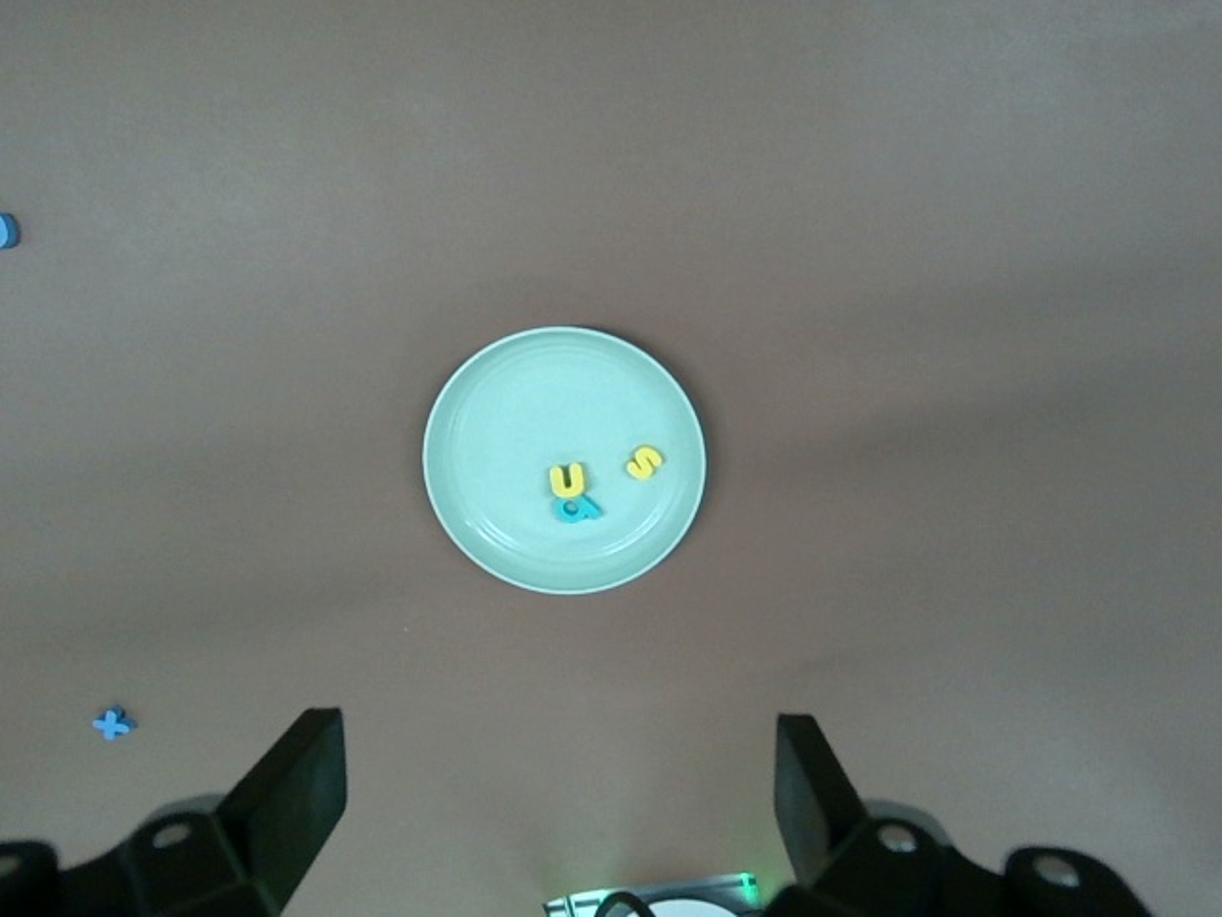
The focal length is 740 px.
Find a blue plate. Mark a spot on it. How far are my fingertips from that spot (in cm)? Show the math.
Where the fingertips would meet: pixel (567, 730), depth ≈ 16.4 cm
Blue plate: pixel (545, 400), depth ≈ 52.3 cm
Forward = object depth - fingertip depth = 52.3 - 16.4 = 35.9 cm
Right of the fingertips ≈ -3.9 cm
Down from the fingertips ≈ -10.3 cm
Total distance = sqrt(forward^2 + right^2 + down^2) = sqrt(35.9^2 + (-3.9)^2 + (-10.3)^2) = 37.6 cm
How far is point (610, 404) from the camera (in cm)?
52.3
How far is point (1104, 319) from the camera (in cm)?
50.2
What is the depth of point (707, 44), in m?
0.453
